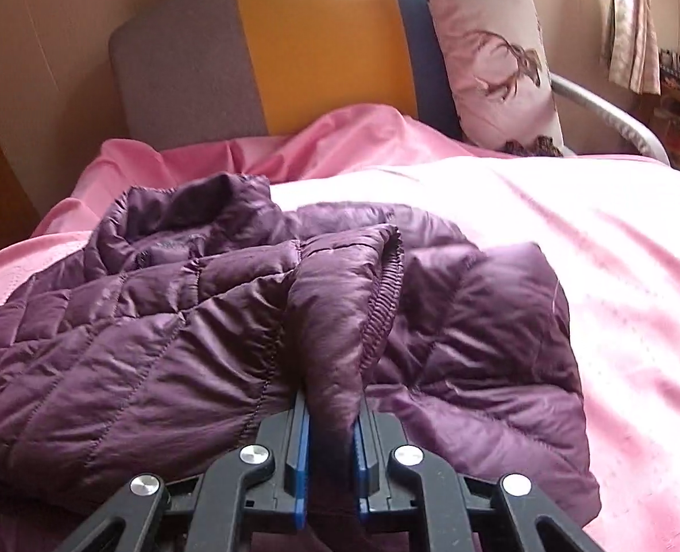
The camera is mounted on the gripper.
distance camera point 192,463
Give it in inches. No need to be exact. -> 3 in
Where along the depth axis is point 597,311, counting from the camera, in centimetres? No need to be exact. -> 19 cm
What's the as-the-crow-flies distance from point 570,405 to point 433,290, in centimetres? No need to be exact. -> 8 cm
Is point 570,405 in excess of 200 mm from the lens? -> no
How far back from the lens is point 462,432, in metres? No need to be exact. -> 0.11 m
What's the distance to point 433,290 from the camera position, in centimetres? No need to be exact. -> 16 cm
